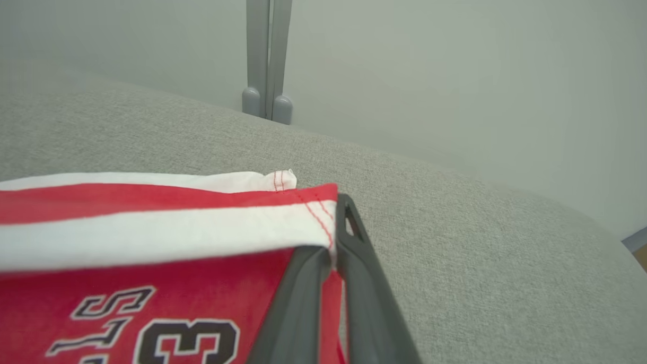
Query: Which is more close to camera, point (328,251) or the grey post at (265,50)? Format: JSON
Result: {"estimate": "point (328,251)"}
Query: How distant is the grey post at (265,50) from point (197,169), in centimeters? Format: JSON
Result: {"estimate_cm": 37.5}
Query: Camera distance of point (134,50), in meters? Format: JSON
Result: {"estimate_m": 0.525}
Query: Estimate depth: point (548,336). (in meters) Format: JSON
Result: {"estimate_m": 0.171}
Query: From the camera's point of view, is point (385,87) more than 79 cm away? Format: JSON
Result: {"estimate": false}
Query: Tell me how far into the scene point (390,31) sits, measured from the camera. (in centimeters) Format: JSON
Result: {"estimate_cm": 43.0}
